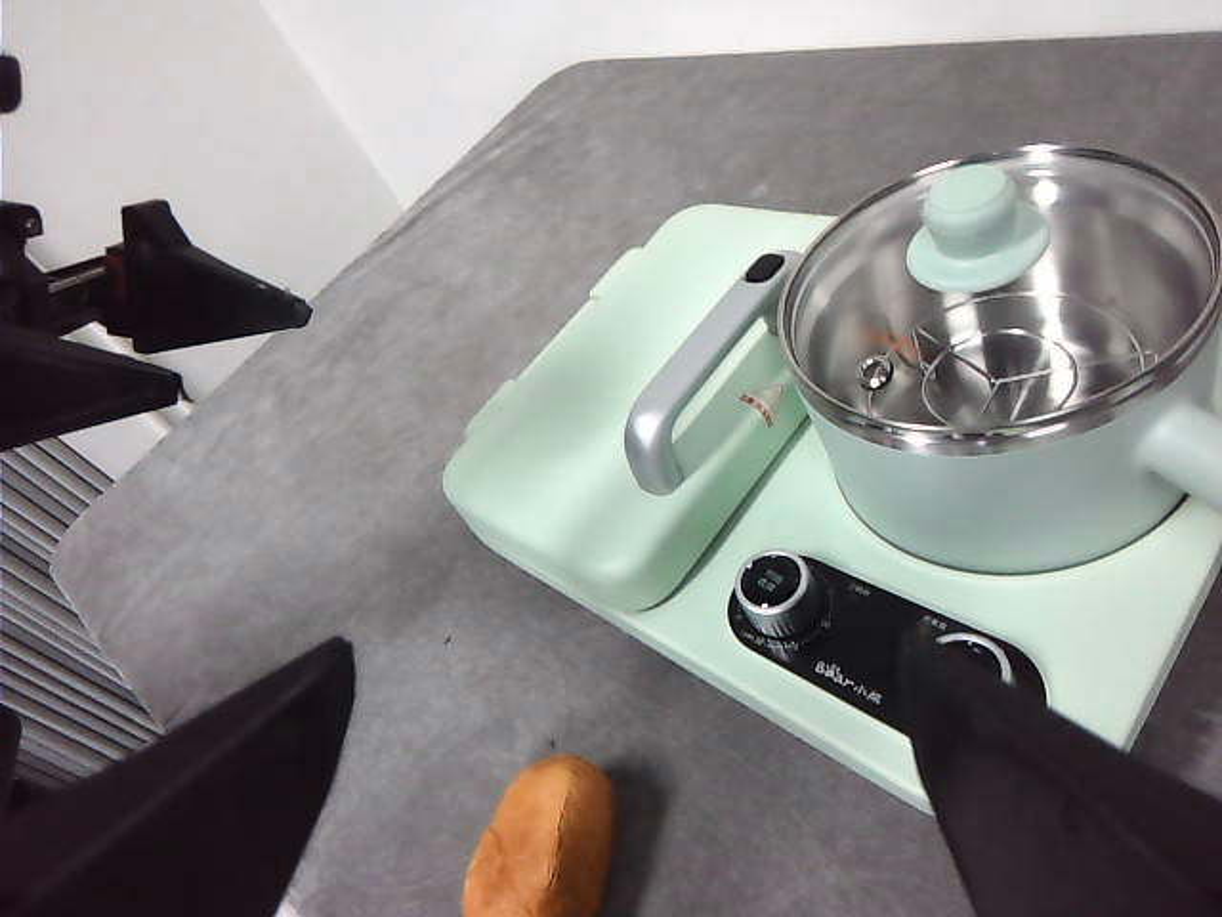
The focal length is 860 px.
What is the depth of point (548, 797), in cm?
37.8
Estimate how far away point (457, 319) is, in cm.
76.8
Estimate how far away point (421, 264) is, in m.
0.866
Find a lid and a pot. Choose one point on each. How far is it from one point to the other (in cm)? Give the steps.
Lid: at (944, 339), depth ≈ 38.4 cm
Pot: at (999, 329), depth ≈ 37.7 cm
Difference in the image plane ≈ 2.2 cm
Depth difference = 38.4 - 37.7 = 0.7 cm
Distance = √(difference in the image plane² + depth difference²) = √(2.2² + 0.7²) = 2.3 cm
